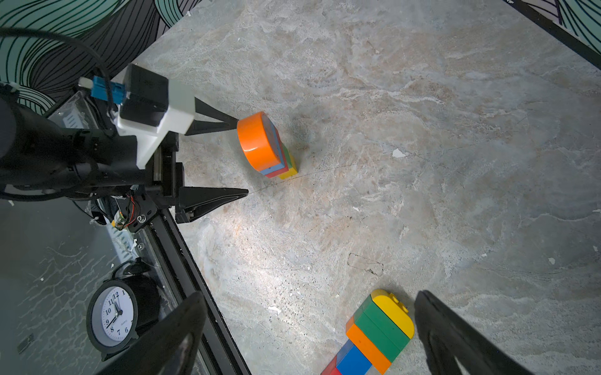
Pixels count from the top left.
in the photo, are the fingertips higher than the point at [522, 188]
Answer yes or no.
no
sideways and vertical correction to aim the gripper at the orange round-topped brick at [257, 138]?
left: 5.6 centimeters; up: 2.5 centimeters
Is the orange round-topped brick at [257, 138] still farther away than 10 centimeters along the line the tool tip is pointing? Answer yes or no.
yes
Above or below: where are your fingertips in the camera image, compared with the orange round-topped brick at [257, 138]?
below
